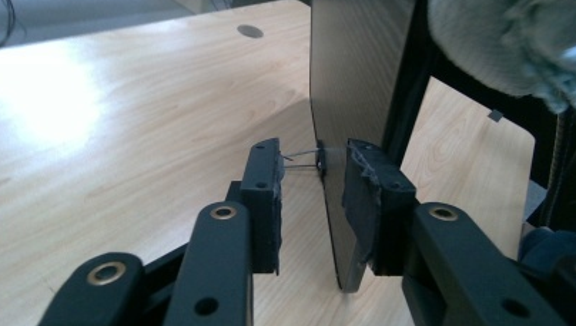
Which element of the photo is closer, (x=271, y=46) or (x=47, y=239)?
(x=47, y=239)

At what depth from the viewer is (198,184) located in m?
0.304

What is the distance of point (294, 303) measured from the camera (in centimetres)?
25.1

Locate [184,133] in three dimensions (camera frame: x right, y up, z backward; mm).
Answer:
(-116, 34, -345)

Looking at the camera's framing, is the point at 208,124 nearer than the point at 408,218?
No

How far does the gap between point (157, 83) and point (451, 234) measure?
401 millimetres

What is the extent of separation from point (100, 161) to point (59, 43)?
0.220 metres

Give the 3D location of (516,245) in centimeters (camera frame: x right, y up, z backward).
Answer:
(27.5, -10.0, -37.6)

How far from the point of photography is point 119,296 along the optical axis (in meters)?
0.052

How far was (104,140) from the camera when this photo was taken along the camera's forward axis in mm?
308

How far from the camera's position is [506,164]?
0.495 m

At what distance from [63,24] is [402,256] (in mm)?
1976

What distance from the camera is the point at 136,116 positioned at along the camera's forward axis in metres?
0.342

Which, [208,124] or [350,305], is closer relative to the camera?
[350,305]

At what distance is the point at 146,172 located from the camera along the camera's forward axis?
0.296 meters

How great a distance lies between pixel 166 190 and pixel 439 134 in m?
0.420

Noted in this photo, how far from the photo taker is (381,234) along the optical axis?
81 millimetres
